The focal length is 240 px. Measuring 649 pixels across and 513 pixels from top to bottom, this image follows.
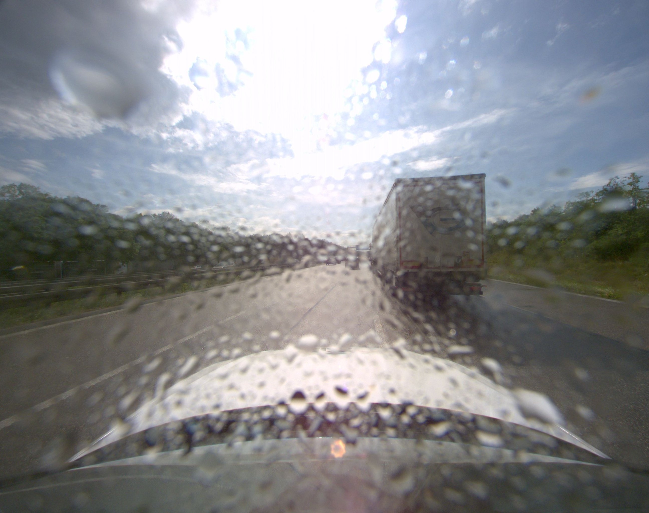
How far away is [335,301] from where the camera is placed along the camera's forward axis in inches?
324

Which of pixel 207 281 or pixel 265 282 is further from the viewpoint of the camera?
pixel 265 282

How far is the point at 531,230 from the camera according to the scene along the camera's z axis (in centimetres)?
2386

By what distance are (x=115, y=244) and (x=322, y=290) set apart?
40044 millimetres

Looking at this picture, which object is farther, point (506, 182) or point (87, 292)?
point (87, 292)

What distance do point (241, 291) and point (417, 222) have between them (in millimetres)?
8177

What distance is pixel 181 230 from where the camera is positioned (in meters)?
54.1

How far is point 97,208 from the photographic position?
37.1 metres

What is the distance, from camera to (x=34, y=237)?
104 ft

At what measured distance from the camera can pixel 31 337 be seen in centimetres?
485

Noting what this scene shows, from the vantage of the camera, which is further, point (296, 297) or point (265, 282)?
point (265, 282)

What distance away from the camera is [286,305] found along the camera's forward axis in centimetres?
774

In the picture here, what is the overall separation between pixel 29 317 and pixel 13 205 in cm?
6899

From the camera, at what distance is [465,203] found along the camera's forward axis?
697 cm

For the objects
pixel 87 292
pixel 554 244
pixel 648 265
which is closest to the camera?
pixel 87 292

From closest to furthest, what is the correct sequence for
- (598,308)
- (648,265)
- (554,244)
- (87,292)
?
(598,308), (87,292), (648,265), (554,244)

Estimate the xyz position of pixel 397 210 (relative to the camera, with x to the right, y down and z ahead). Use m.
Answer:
(2.02, -1.31, 7.18)

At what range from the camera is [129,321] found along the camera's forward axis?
19.8 feet

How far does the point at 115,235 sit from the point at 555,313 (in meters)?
48.1

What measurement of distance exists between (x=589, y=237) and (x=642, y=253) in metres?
5.16

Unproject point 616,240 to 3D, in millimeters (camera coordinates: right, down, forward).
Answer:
(18418, -931, 15551)

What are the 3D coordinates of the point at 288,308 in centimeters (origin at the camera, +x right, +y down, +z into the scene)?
(-121, 158, 730)

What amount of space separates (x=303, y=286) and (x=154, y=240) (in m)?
46.1
